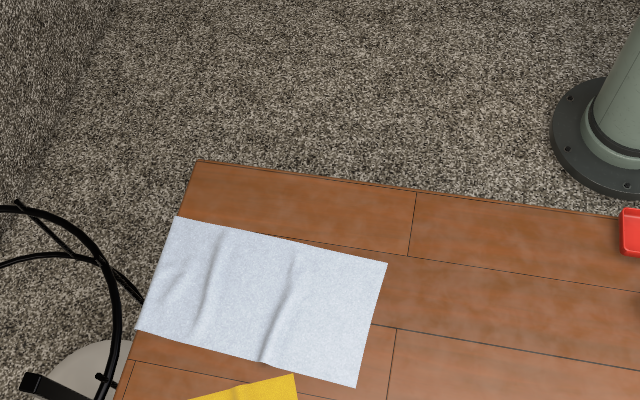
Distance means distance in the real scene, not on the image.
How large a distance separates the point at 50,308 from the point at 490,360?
146.4cm

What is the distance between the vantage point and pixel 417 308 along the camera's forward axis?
109.3cm

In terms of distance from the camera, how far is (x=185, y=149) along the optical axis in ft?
7.230

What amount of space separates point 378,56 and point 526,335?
4.978 feet

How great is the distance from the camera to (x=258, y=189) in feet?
4.052

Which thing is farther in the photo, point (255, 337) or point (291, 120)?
point (291, 120)

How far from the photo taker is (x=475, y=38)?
2.356 m

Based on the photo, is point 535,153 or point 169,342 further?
point 535,153

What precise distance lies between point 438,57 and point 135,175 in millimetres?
1205

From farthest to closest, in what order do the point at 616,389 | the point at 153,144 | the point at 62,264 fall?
the point at 153,144
the point at 62,264
the point at 616,389

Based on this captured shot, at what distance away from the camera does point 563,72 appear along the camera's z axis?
224.8cm

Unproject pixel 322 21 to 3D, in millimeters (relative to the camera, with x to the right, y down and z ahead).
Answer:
(10, -717, 2456)

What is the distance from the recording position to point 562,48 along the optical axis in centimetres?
230.2

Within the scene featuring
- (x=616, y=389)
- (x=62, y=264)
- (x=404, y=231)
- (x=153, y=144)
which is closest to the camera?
(x=616, y=389)

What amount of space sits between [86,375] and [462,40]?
5.790 ft

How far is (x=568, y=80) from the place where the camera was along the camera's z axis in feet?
7.313

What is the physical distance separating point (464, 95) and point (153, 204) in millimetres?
1176

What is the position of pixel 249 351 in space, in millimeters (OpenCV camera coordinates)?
(-124, 267, 1076)

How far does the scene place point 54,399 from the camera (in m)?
1.452

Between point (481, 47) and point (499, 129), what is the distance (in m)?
0.382

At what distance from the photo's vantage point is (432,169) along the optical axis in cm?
209.0

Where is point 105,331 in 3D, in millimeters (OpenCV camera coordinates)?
(-665, 408, 1896)

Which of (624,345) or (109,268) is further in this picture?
(109,268)
